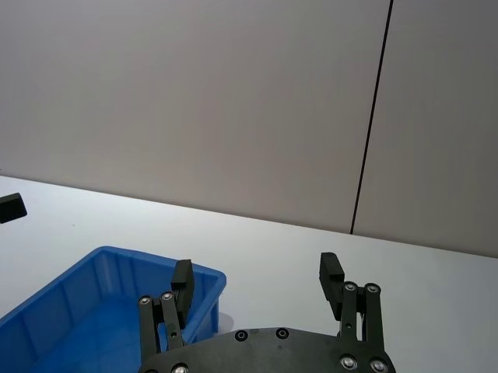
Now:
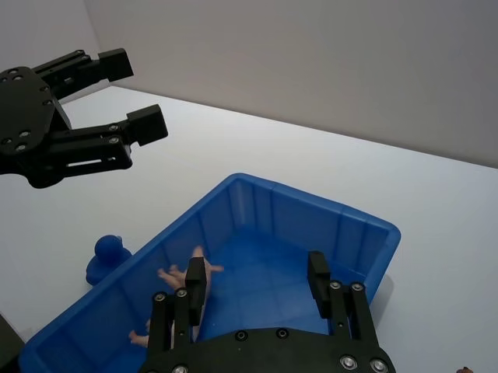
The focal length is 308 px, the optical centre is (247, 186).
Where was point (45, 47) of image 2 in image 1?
out of view
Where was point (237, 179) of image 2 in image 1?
[102, 251]
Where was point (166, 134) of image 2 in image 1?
[24, 214]
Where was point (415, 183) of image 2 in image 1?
[256, 243]
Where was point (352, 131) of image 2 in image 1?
[211, 207]
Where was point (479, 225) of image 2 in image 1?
[296, 269]
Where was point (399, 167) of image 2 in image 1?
[245, 232]
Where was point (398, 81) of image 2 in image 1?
[238, 168]
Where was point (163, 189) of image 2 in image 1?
[29, 272]
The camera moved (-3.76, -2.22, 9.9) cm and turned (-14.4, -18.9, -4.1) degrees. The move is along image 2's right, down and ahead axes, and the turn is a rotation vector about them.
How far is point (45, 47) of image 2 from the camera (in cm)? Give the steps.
Match in image 1: out of view, so can't triangulate
Depth by eye: about 70.1 cm
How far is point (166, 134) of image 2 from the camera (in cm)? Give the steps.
Match in image 1: (24, 214)
Lens distortion: small
Corrected for the turn = (24, 214) rotated by (14.4, 18.9, 4.1) degrees = (153, 127)
Disparity in x = 153 - 166 = -13 px
Pixels from centre = 153 - 247 = -94 px
Depth = (focal length * move right - pixels from centre * move ahead) / disparity = (308 * (-3.76) - (-94) * 9.9) / (-13) = (-1158.08 - (-930.6)) / (-13) = -227.48 / (-13) = 17.5 cm
